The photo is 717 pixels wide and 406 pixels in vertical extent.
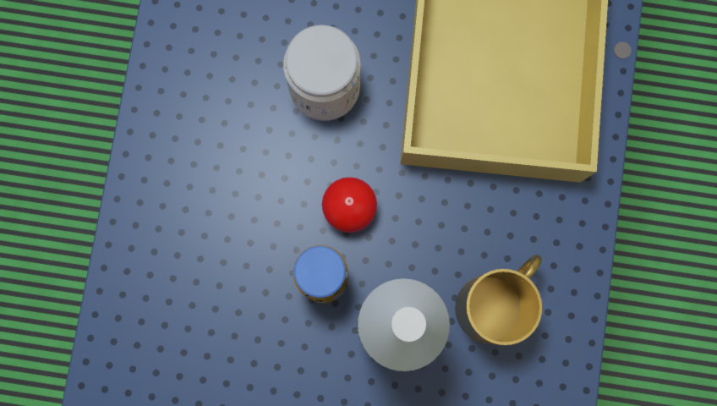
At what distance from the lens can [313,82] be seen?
1015 mm

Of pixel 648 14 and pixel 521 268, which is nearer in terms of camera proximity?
pixel 521 268

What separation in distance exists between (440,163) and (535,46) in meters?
0.20

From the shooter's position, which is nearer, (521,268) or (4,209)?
(521,268)

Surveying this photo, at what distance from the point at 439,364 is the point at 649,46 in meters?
1.29

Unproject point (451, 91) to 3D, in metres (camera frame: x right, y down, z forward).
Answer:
(0.117, -0.140, 1.134)

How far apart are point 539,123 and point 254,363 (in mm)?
460

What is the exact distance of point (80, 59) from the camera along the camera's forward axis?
209.1 cm

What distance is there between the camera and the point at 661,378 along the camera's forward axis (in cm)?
199.8

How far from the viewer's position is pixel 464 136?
1.13 meters

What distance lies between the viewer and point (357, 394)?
1085 mm

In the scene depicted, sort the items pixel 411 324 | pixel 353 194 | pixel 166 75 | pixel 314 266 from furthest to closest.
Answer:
pixel 166 75, pixel 353 194, pixel 314 266, pixel 411 324

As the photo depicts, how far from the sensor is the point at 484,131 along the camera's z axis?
1.13m

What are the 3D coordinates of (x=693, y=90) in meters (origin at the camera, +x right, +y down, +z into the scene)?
(0.776, -0.261, 2.089)

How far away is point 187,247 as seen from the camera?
3.636ft

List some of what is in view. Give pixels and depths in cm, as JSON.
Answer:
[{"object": "mug", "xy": [500, 304], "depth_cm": 109.7}, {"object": "bottle", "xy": [403, 325], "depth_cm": 78.8}]

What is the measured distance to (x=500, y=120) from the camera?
44.46 inches

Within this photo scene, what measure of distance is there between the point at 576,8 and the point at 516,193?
0.25m
